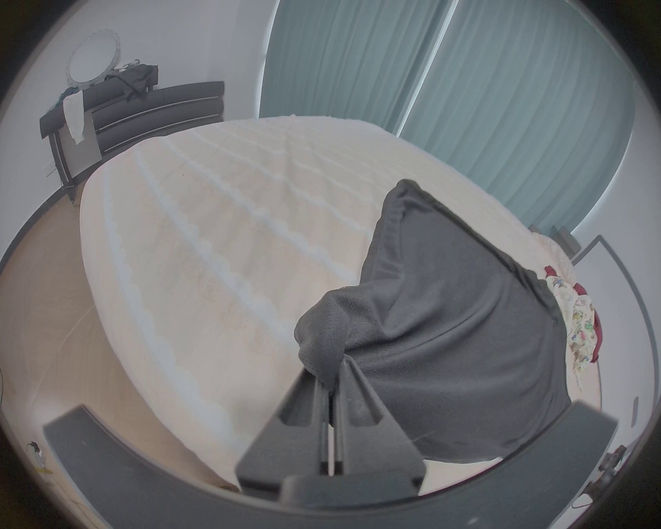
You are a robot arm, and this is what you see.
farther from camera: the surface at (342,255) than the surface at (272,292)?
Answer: Yes
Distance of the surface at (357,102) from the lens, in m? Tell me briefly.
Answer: Its depth is about 1.161 m.
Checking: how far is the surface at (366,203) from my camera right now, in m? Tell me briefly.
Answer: 0.273 m.
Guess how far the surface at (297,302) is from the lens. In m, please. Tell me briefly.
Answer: About 0.144 m from the camera.
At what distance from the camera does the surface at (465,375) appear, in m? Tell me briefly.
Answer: It's roughly 0.124 m from the lens.
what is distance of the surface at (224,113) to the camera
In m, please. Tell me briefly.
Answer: Roughly 1.337 m.
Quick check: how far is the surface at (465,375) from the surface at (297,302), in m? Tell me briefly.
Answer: They're about 0.169 m apart.
